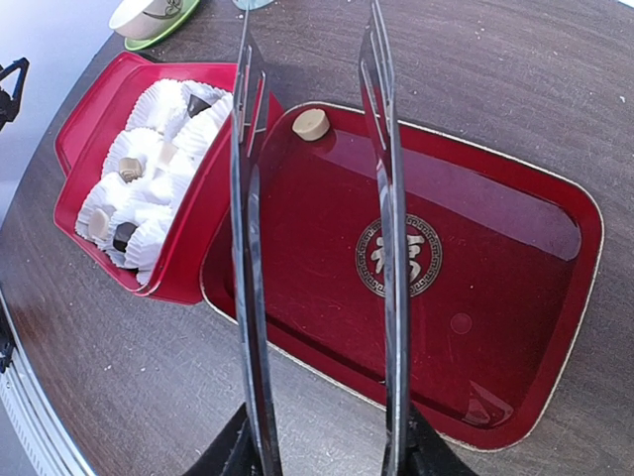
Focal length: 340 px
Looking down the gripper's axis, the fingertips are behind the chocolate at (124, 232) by 6.8 inches.
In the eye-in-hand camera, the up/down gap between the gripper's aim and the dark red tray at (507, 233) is 0.5 inches up.
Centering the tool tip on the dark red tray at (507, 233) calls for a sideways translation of 4.5 inches right.
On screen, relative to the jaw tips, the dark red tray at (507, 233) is higher.
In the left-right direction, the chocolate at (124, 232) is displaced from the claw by 6.8 inches left.
